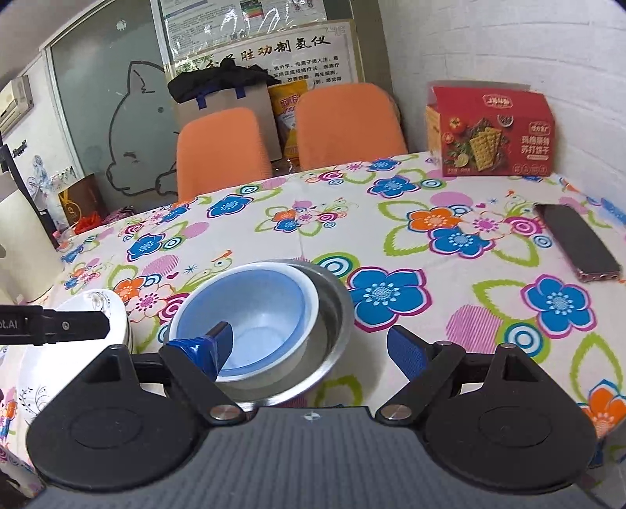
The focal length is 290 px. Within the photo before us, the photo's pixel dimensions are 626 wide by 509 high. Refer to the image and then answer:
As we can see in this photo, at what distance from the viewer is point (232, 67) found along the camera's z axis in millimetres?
1096

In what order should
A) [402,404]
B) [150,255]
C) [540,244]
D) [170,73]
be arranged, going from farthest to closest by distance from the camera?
[170,73] > [150,255] > [540,244] > [402,404]

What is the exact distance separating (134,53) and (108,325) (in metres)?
1.673

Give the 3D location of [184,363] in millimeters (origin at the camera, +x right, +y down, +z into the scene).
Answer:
(-37, 31, 75)

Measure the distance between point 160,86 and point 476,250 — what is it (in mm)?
1618

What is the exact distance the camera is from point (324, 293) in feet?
0.716

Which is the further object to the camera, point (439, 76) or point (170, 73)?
point (170, 73)

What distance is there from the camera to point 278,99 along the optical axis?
47.59 inches

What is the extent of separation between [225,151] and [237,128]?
9.2 cm

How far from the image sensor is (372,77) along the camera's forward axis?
1.235m

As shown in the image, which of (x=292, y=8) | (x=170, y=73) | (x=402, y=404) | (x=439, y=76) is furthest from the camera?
(x=170, y=73)

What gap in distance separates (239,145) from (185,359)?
3.140 feet

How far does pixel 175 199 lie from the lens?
5.213ft

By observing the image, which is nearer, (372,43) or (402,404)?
(402,404)

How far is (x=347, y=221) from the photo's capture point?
383 millimetres

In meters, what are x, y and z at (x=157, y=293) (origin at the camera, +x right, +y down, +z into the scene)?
(-0.197, 0.047, 0.330)

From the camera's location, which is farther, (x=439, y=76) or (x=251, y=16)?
(x=251, y=16)

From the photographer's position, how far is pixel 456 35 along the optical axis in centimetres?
56.5

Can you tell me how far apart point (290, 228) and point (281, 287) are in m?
0.174

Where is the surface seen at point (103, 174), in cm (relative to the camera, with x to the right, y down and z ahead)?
(-131.9, -51.0, 144.3)

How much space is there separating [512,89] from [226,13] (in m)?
1.319

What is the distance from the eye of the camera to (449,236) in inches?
12.33

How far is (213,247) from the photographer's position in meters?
0.398
